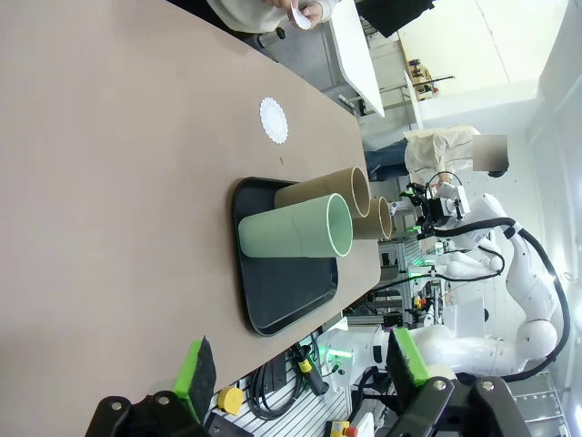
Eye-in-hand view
### Could you work out the distance between the coaster @ 274,121 and the tray @ 283,301 in centimetres? Format: JSON
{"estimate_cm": 35.0}

### Could you work out the distance between point 522,172 and point 57,269 in centimetres? Format: JSON
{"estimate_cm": 548.1}

### Could you work out the distance between point 56,333 and point 519,156 in centimetres? Format: JSON
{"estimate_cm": 551.5}

### Could you work out the distance between point 244,259 and point 83,220 in centimetres? Format: JSON
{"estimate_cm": 26.4}

### How far back from the lens is point 530,125 in centimetres? Format: JSON
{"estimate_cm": 352.1}

